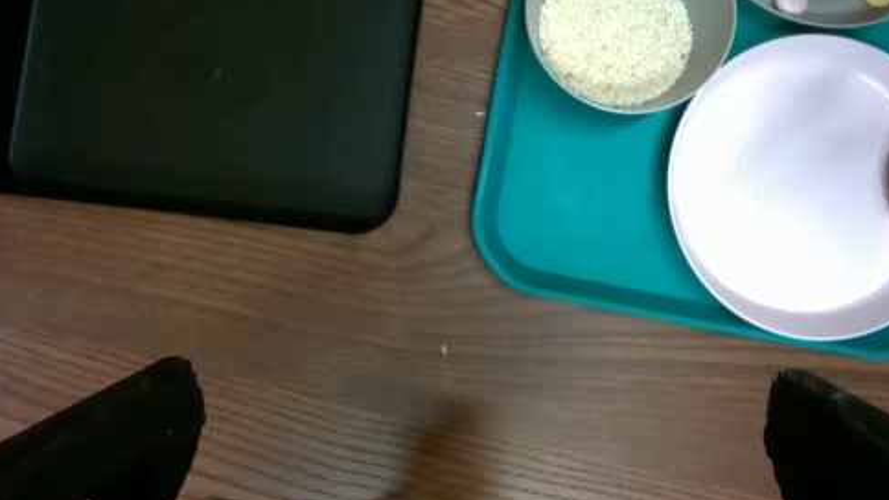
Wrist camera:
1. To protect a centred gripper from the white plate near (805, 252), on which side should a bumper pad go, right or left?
Right
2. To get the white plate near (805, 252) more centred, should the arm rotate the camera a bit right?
Yes
